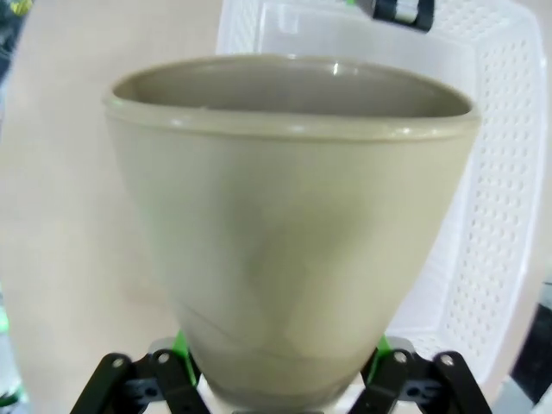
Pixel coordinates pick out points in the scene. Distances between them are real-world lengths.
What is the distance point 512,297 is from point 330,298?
18.7cm

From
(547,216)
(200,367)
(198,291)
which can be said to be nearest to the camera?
(198,291)

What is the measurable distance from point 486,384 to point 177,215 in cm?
38.7

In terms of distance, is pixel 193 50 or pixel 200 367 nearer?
pixel 200 367

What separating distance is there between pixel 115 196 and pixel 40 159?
88 millimetres

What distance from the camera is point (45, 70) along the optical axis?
20.3 centimetres

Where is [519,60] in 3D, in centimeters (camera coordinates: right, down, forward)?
(17.5, -11.5, 15.6)

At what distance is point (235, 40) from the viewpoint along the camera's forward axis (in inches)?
8.18

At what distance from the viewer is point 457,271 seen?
243 mm

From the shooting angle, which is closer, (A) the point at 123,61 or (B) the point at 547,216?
(A) the point at 123,61

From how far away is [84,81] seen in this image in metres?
0.21

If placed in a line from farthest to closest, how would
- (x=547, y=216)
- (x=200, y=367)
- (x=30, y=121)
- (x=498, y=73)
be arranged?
(x=547, y=216), (x=30, y=121), (x=498, y=73), (x=200, y=367)

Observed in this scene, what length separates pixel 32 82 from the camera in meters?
0.20

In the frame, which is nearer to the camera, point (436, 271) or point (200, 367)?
point (200, 367)

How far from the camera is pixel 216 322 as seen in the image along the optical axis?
0.07m

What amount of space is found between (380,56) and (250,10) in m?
0.11

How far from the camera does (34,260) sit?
231mm

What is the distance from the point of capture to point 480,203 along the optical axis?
217 mm

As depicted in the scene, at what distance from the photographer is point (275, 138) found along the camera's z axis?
0.137ft

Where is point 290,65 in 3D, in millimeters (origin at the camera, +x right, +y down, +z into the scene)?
(4, -54, 102)

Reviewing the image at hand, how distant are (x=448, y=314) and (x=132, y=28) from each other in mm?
369

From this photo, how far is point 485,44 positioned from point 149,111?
11.32 inches

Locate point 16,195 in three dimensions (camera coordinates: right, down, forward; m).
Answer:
(-0.246, -0.023, 0.220)
